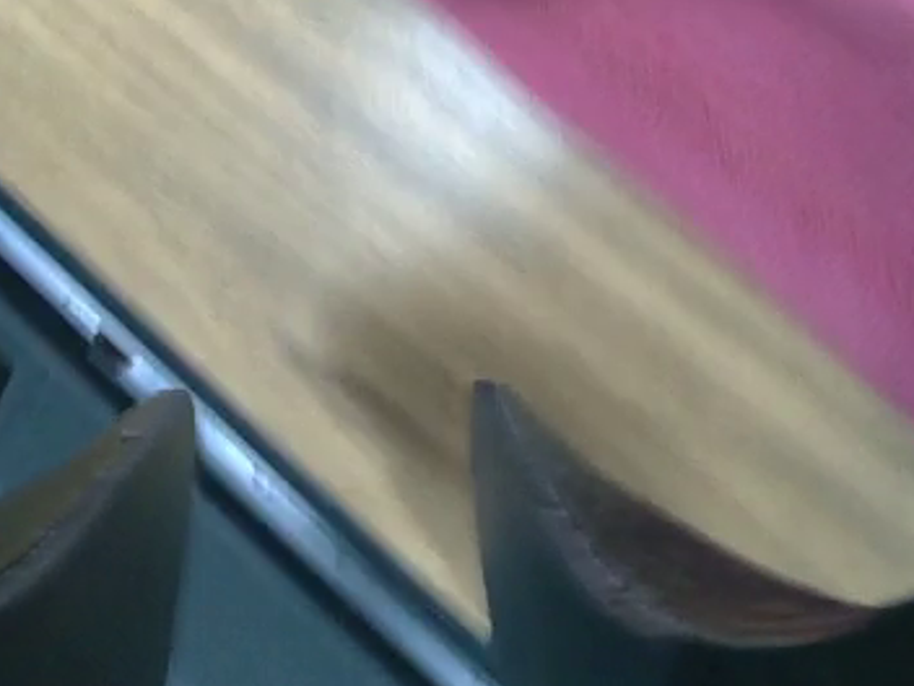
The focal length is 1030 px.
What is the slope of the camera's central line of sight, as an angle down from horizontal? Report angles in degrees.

63

